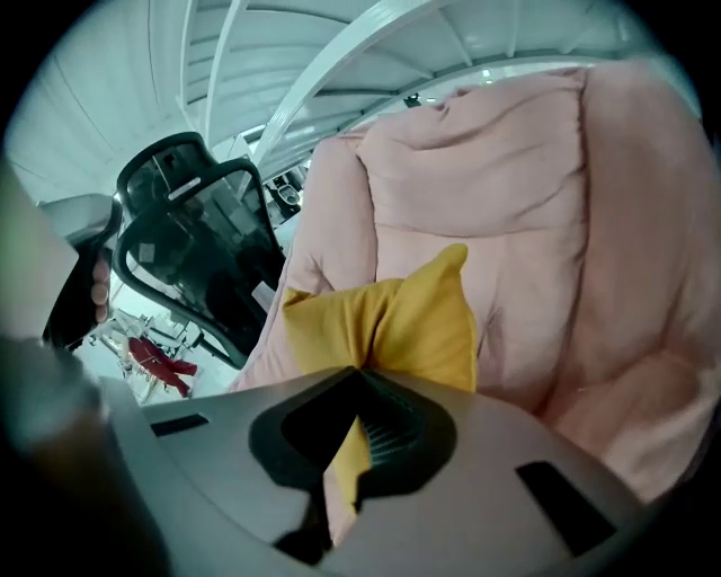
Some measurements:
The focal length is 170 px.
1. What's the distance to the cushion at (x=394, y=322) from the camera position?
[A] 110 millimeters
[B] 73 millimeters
[A]
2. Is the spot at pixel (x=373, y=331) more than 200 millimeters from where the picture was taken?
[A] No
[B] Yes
[A]
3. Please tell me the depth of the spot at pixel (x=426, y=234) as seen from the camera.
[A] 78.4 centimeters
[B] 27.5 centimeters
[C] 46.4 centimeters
[B]
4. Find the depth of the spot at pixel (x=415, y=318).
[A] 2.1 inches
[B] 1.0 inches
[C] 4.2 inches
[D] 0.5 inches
[C]
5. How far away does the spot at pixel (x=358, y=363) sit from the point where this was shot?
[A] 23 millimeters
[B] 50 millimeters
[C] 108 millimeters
[C]
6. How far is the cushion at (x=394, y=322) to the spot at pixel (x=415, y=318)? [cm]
1.4 centimeters
